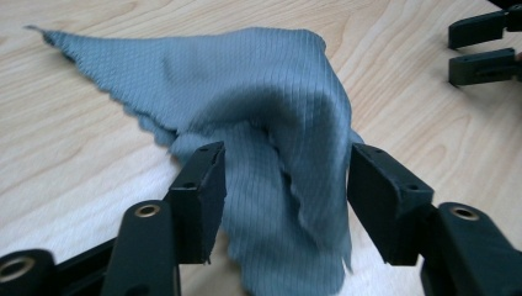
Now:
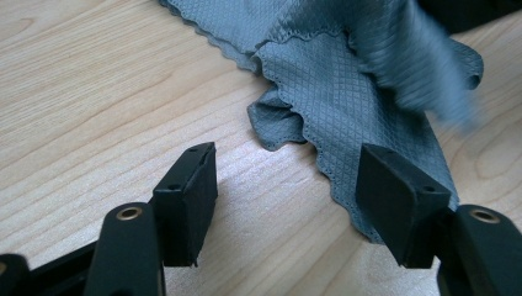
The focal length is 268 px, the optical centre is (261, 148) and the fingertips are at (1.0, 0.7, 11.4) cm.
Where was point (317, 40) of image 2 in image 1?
[240, 125]
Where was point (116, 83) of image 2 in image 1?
[11, 161]
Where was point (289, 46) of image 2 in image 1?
[213, 136]
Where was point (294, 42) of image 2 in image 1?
[218, 132]
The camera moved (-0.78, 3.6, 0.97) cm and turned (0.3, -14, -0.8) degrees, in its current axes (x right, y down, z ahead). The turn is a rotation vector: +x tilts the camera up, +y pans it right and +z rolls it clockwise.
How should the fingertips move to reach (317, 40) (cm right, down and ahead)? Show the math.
In image 1: (240, 125)
Lens distortion: small
Without the rotation = (240, 125) rotated by (-0.3, 14, 0.8) degrees = (306, 126)
Disparity in y = 126 − 40 = 86 px
Pixels from centre = 126 − 148 = -22 px
Depth = (focal length × move down − pixels from centre × move ahead) / disparity = (268 × 3.6 − (-22) × 0.97) / 86 = (964.8 − (-21.34)) / 86 = 986.14 / 86 = 11.5 cm
Right of the camera = (x − centre x) × depth / focal length = (317 − 261) × 11.5 / 268 = 2.4 cm
Down from the camera = (y − centre y) × depth / focal length = (40 − 148) × 11.5 / 268 = -4.6 cm
From the fingertips = (right, down, depth) − fingertips = (2.4, -4.6, 11.5) − (1.0, 0.7, 11.4) = (1.4, -5.3, 0.1) cm
Is that point where the fingertips would close? no
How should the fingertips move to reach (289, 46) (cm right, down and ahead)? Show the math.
In image 1: (213, 136)
Lens distortion: small
Without the rotation = (213, 136) rotated by (-0.3, 14, 0.8) degrees = (279, 137)
Disparity in y = 137 − 46 = 91 px
Pixels from centre = 137 − 148 = -11 px
Depth = (focal length × move down − pixels from centre × move ahead) / disparity = (268 × 3.6 − (-11) × 0.97) / 91 = (964.8 − (-10.67)) / 91 = 975.47 / 91 = 10.7 cm
Right of the camera = (x − centre x) × depth / focal length = (289 − 261) × 10.7 / 268 = 1.1 cm
Down from the camera = (y − centre y) × depth / focal length = (46 − 148) × 10.7 / 268 = -4.1 cm
From the fingertips = (right, down, depth) − fingertips = (1.1, -4.1, 10.7) − (1.0, 0.7, 11.4) = (0.1, -4.8, -0.7) cm
Is that point where the fingertips would close? no
